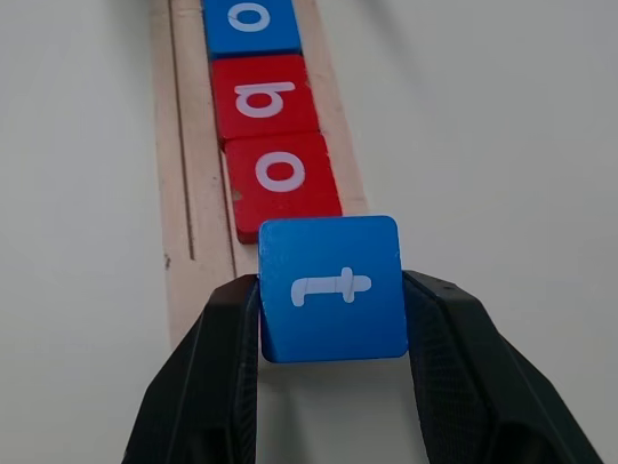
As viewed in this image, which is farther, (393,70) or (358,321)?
(393,70)

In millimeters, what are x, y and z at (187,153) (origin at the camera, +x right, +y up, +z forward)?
(-36, 23, 133)

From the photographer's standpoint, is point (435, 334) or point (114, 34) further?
point (114, 34)

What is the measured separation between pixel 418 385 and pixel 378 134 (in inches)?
3.29

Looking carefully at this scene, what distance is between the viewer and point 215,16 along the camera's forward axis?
14.3 cm

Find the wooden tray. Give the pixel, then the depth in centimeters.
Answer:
(177, 143), 13.4 centimeters

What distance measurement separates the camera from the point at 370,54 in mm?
160

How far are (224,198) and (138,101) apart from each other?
4.5 cm

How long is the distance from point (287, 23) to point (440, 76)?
0.057 meters

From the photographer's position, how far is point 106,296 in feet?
0.379

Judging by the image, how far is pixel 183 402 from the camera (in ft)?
0.199

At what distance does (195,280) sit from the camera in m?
0.117

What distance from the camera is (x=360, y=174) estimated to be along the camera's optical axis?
139 millimetres

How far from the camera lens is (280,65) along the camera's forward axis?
139mm

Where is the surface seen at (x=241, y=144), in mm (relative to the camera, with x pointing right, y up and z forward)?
(-19, 24, 125)

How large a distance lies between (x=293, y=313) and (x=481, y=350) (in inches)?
1.42

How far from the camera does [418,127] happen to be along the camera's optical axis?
0.151 m

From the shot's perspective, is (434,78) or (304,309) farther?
(434,78)
